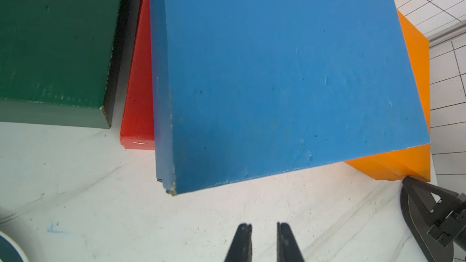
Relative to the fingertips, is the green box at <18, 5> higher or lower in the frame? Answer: higher
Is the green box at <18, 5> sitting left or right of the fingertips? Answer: left
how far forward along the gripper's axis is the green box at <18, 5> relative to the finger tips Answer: around 0.140 metres
